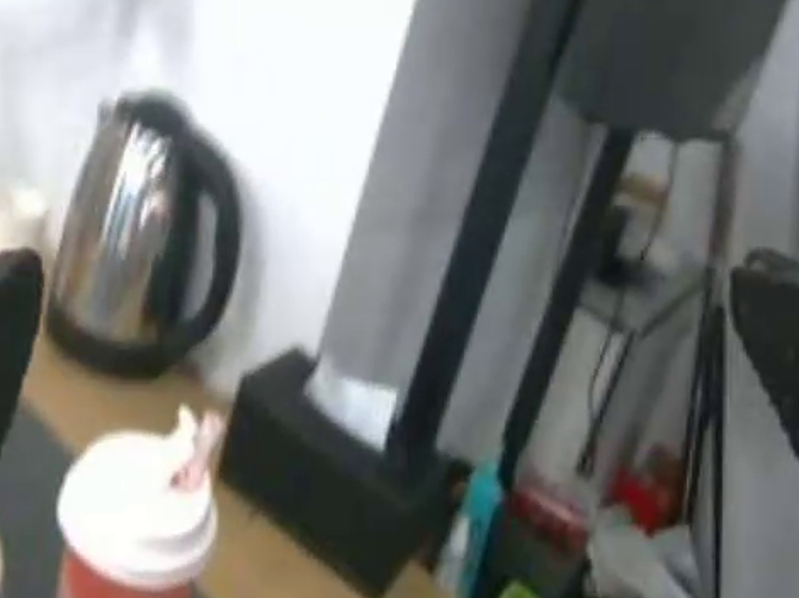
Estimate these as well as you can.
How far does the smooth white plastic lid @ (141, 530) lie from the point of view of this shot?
~43.9 centimeters
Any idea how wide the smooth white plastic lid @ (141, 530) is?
~8.2 centimeters
